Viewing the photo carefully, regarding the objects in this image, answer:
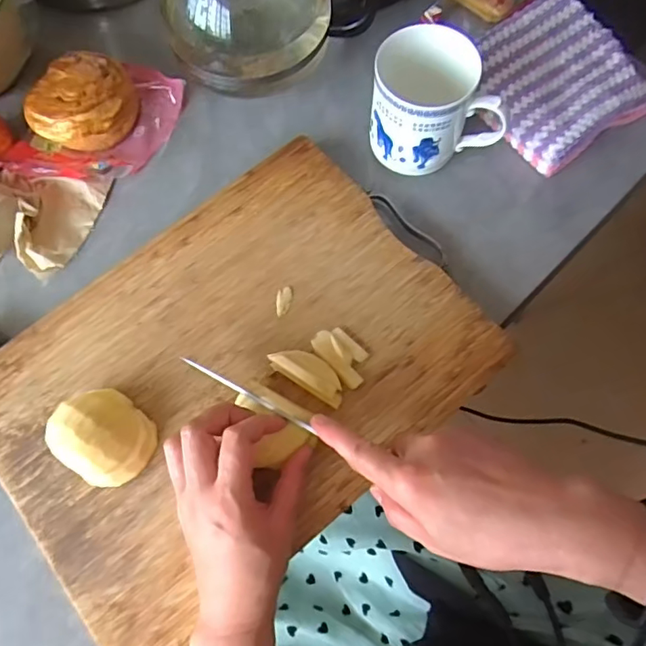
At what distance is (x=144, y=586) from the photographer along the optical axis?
0.38 m

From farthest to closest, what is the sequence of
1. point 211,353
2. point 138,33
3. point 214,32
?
point 138,33
point 214,32
point 211,353

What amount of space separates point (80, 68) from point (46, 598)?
1.476 feet

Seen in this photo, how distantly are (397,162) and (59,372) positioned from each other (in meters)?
0.34

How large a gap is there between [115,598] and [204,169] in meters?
0.37

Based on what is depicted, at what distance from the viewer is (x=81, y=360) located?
0.43m

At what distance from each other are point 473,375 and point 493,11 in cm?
37.1

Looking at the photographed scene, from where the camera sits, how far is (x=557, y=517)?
0.912 ft

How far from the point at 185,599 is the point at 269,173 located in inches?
13.77

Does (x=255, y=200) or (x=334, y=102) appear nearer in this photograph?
(x=255, y=200)

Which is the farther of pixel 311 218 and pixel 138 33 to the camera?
pixel 138 33

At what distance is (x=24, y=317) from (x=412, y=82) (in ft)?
1.27

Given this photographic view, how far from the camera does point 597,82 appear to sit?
1.523 feet

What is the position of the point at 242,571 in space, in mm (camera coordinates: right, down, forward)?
(-50, 153, 324)

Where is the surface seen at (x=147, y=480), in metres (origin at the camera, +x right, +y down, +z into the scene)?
(-0.133, 0.120, 0.400)

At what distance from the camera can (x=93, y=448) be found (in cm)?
37.3

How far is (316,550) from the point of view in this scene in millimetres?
531

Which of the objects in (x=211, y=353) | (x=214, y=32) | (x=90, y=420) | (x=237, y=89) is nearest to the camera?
(x=90, y=420)

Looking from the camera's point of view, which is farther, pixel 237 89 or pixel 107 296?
pixel 237 89

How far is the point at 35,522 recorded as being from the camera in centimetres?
39.0

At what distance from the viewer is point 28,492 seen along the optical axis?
1.303 feet

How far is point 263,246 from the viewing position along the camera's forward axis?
1.494ft

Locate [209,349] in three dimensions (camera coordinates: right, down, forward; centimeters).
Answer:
(-9.3, 2.1, 42.9)
